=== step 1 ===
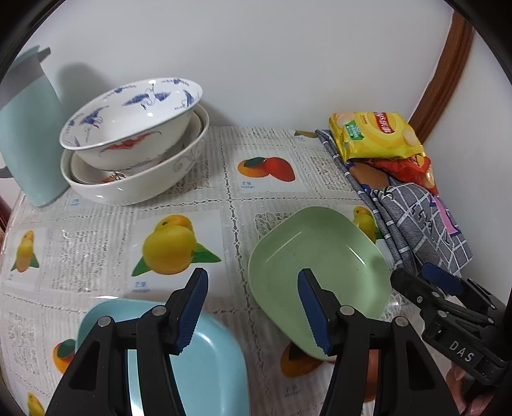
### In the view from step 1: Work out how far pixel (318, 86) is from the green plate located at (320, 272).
The Euclidean distance from pixel (318, 86) to the green plate located at (320, 272) measures 33.6 centimetres.

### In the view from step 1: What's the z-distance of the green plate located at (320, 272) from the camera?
Looking through the camera, the green plate located at (320, 272) is about 20.1 centimetres away.

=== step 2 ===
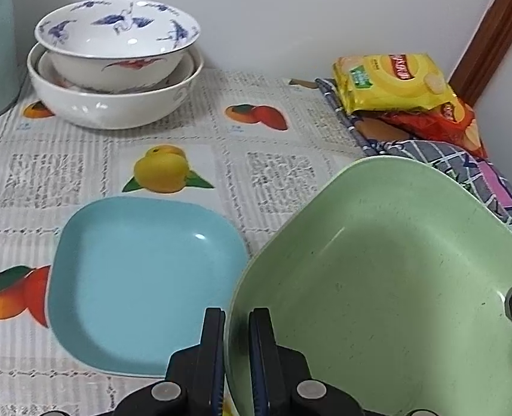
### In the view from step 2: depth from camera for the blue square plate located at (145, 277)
The image puts the blue square plate located at (145, 277) at a depth of 26.5 centimetres.

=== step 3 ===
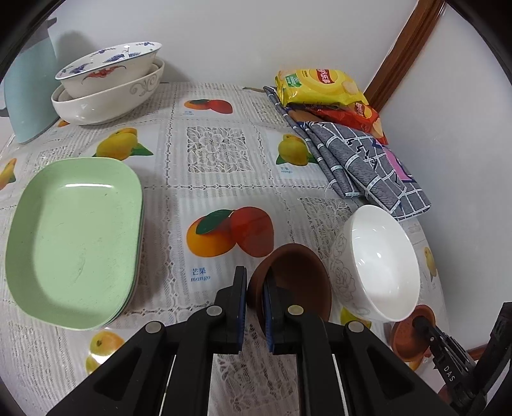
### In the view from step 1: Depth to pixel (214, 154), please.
From the lens, pixel (214, 154) is about 27.4 centimetres away.

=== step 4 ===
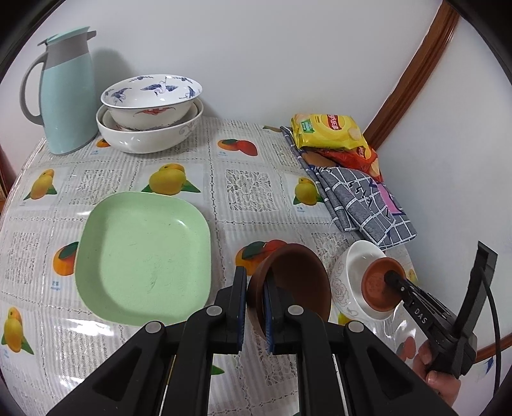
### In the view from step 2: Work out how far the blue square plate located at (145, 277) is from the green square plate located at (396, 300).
The actual distance between the blue square plate located at (145, 277) and the green square plate located at (396, 300) is close to 18.4 centimetres.

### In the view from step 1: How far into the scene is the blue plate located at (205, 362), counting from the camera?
The blue plate located at (205, 362) is at a depth of 12.7 centimetres.

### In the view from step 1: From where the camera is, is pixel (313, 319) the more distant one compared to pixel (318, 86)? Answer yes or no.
No.

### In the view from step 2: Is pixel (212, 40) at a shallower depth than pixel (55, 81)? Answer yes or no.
No.

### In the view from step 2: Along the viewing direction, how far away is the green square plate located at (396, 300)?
The range from the camera to the green square plate located at (396, 300) is 15.4 centimetres.

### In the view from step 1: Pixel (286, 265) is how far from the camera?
Judging by eye, pixel (286, 265) is 19.8 centimetres from the camera.

